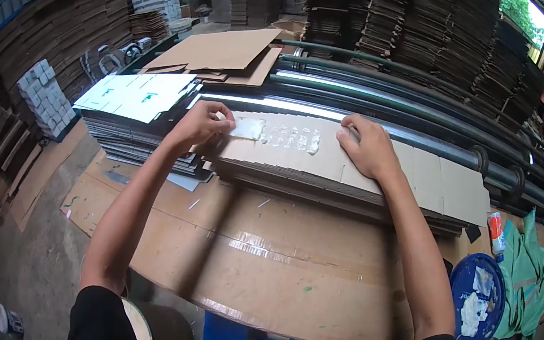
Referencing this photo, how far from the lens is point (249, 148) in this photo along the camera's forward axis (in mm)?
428

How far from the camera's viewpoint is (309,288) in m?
0.429

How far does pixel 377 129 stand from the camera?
354 millimetres

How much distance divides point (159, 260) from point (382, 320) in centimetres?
55.3

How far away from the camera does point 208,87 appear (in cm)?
69.9

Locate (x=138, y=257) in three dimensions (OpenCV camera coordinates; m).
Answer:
(-0.352, 0.228, 0.473)

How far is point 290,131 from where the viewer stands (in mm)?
439

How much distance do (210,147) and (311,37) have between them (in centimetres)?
102.6

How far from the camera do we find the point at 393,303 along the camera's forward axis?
0.392m

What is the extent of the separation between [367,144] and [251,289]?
38.0cm

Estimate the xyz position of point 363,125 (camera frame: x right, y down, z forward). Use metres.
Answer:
(0.162, -0.079, 0.366)

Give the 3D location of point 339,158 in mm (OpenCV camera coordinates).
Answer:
(122, -21, 387)

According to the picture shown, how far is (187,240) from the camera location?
501 millimetres

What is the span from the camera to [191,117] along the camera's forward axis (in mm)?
374

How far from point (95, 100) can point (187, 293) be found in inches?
23.78

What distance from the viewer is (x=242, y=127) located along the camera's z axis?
17.85 inches
